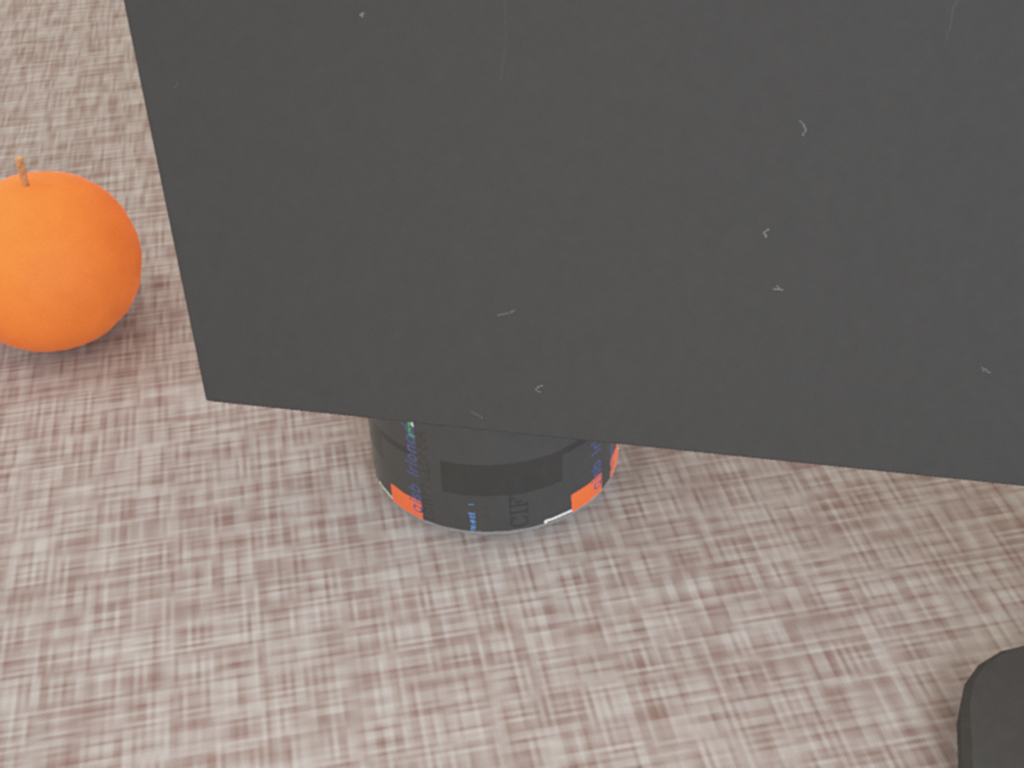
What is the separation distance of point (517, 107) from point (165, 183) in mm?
59

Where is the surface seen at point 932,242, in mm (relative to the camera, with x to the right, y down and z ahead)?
(59, -20, 203)

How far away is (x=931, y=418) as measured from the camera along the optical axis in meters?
0.220

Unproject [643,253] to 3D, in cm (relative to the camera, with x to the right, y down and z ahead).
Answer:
(2.0, -1.9, 21.4)

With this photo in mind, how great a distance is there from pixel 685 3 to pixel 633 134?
21 millimetres

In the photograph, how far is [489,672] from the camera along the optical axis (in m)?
0.370

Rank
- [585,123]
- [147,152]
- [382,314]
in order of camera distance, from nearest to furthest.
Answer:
[585,123] → [382,314] → [147,152]

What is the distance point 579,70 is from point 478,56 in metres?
0.014

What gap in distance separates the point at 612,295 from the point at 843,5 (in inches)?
2.21

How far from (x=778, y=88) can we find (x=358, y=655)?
226 millimetres

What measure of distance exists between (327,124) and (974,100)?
0.091 meters

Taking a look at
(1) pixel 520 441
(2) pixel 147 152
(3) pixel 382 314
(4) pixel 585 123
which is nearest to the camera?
(4) pixel 585 123

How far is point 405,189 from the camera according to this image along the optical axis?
0.710 feet

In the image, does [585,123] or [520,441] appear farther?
[520,441]

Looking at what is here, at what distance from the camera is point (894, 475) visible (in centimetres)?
42.6

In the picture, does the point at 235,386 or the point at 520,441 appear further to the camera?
the point at 520,441

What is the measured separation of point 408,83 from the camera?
0.206 meters

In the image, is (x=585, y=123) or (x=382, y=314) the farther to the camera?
(x=382, y=314)

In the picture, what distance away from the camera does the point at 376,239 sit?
0.731ft

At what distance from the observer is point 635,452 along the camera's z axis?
0.439 metres

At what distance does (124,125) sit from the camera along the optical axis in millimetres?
638

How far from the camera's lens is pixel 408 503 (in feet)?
1.350

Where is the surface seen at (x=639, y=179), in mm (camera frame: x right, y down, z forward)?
(18, -29, 207)
